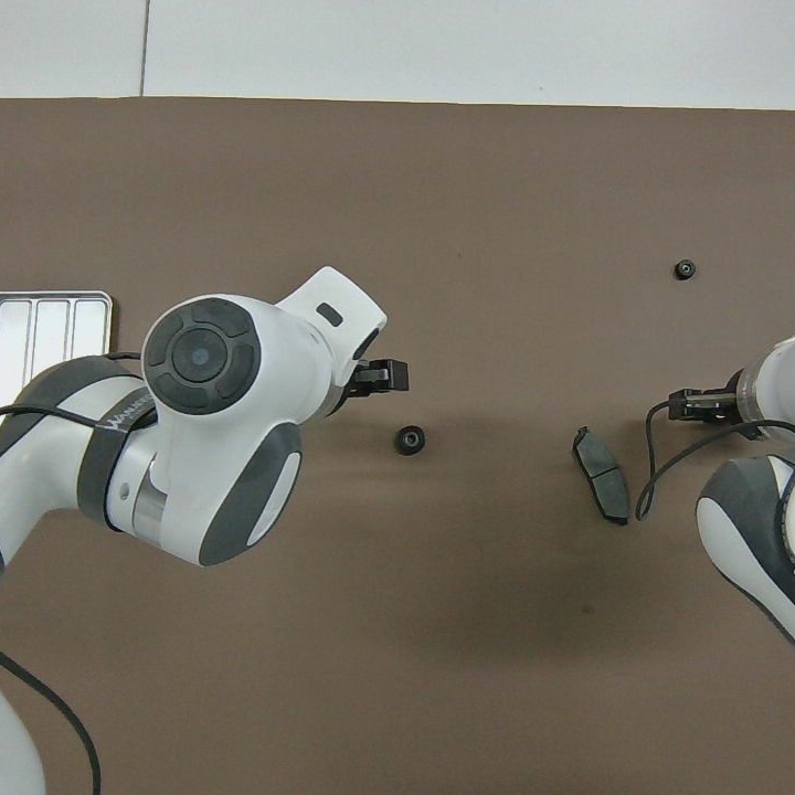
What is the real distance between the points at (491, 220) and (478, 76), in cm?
18.9
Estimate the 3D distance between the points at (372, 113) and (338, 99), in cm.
4.6
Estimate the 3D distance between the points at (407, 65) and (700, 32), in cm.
37.1
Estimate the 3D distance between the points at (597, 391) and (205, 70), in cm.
62.2
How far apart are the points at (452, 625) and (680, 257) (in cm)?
50.5
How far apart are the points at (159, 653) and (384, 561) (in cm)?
26.6
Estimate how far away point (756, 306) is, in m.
0.895
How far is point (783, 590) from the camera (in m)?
0.502
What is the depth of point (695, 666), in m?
0.846
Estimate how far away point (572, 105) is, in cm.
93.0
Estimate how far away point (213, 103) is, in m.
0.925
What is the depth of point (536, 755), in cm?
82.6
